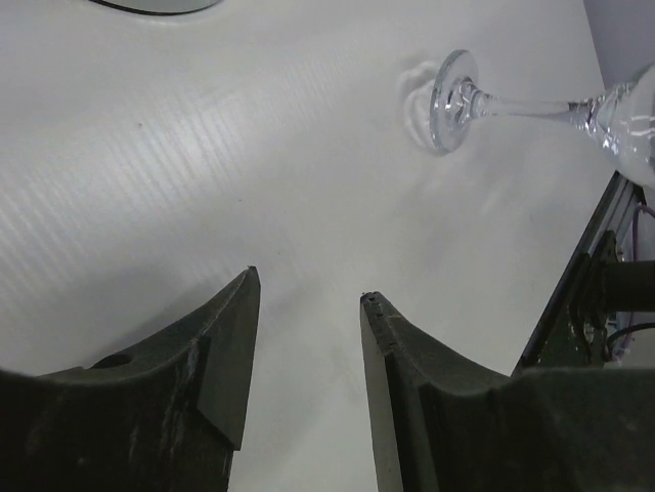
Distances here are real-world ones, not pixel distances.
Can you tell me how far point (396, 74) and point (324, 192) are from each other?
0.114 m

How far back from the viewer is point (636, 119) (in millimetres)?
204

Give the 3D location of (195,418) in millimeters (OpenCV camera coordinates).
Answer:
(-27, 34, 81)

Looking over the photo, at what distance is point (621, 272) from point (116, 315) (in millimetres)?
551

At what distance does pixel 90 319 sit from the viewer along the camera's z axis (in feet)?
0.467

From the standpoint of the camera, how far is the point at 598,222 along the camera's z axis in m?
0.544

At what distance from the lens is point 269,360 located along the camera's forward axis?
0.190 metres

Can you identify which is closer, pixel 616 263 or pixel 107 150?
pixel 107 150

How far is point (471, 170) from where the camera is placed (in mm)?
330

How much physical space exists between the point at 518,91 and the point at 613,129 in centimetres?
22.0

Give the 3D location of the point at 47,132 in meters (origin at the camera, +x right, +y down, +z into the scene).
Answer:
(-0.099, -0.041, 0.139)

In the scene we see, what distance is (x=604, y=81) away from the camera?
2.081 ft

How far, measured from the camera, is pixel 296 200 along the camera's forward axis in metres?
0.209

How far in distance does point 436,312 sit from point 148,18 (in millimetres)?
236

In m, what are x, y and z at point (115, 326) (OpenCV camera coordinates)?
(-0.080, 0.028, 0.148)

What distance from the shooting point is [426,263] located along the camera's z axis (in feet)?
0.913

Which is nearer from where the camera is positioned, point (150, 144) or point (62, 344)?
point (62, 344)

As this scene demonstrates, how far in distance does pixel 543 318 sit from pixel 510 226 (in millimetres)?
109

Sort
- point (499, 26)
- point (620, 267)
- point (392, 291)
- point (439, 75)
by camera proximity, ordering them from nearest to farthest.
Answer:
1. point (392, 291)
2. point (439, 75)
3. point (499, 26)
4. point (620, 267)

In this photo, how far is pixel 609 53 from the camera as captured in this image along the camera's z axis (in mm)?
614

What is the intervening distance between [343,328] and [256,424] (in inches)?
2.69

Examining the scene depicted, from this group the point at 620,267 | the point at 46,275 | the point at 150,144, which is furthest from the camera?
the point at 620,267

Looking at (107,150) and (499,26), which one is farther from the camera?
(499,26)
